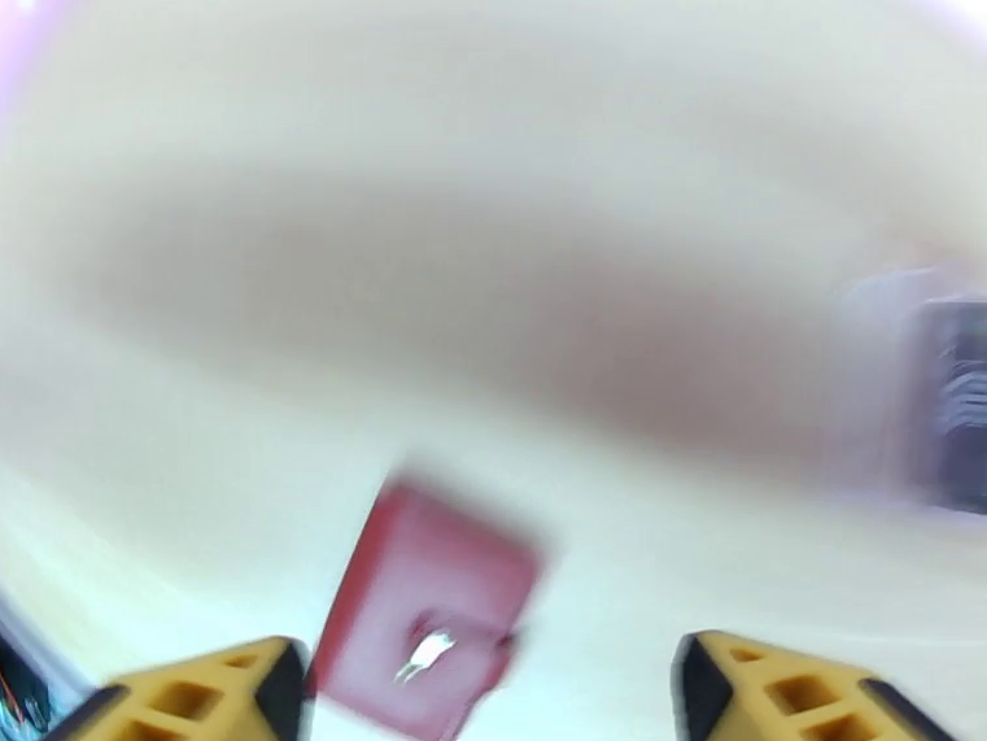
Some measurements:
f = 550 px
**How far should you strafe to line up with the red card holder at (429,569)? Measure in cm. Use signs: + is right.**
-2.6

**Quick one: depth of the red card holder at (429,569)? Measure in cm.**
21.7

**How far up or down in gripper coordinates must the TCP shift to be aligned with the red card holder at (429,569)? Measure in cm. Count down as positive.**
7.7

